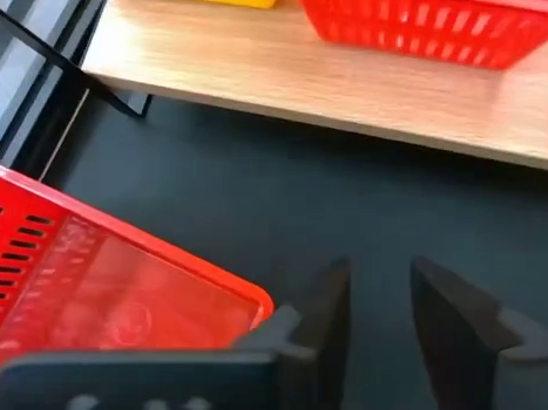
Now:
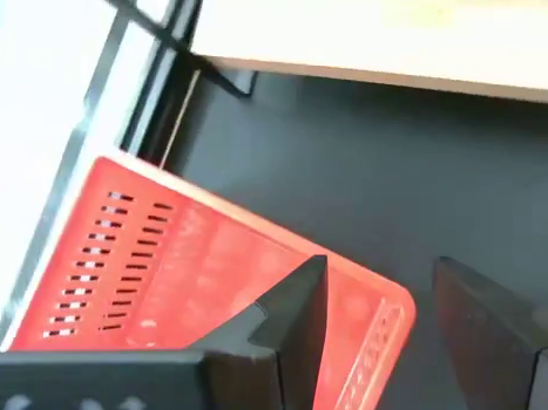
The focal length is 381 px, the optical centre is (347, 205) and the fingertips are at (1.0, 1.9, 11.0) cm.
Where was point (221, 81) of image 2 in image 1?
[113, 101]
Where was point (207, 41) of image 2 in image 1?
[98, 64]
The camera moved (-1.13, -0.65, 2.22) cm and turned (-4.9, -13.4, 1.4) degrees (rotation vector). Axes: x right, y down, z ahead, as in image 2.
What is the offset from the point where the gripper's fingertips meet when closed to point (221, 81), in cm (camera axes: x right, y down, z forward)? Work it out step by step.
Same point in image 1: (113, 101)
Lens distortion: small
With the camera's turn undone = (113, 101) rotated by (4.9, 13.4, -1.4) degrees = (215, 82)
Disparity in x = 215 − 221 = -6 px, too small to triangulate
Estimated depth ≈ 20.5 cm
Right of the camera = (x − centre x) × depth / focal length = (221 − 347) × 20.5 / 381 = -6.8 cm
Down from the camera = (y − centre y) × depth / focal length = (81 − 205) × 20.5 / 381 = -6.7 cm
Offset = (right, down, depth) − fingertips = (-6.8, -6.7, 20.5) − (1.0, 1.9, 11.0) = (-7.8, -8.6, 9.5) cm
Is that point where the fingertips would close? no
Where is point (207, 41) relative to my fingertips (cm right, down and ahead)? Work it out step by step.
Same point in image 1: (98, 64)
Lens distortion: small
With the camera's turn undone = (98, 64) rotated by (4.9, 13.4, -1.4) degrees = (201, 49)
Disparity in y = 49 − 41 = 8 px, too small to triangulate
Estimated depth ≈ 18.0 cm
Right of the camera = (x − centre x) × depth / focal length = (207 − 347) × 18.0 / 381 = -6.6 cm
Down from the camera = (y − centre y) × depth / focal length = (41 − 205) × 18.0 / 381 = -7.7 cm
Offset = (right, down, depth) − fingertips = (-6.6, -7.7, 18.0) − (1.0, 1.9, 11.0) = (-7.6, -9.6, 7.0) cm
Is that point where the fingertips would close? no
